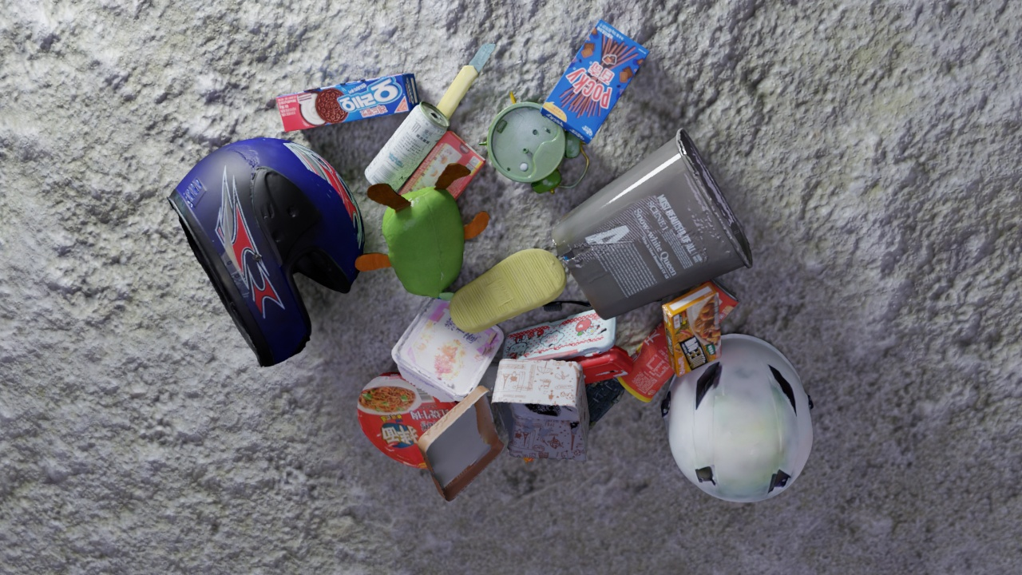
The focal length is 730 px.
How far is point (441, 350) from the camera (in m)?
1.12
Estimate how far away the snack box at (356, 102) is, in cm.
111.5
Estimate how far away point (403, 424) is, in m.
1.19
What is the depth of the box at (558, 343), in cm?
114.8
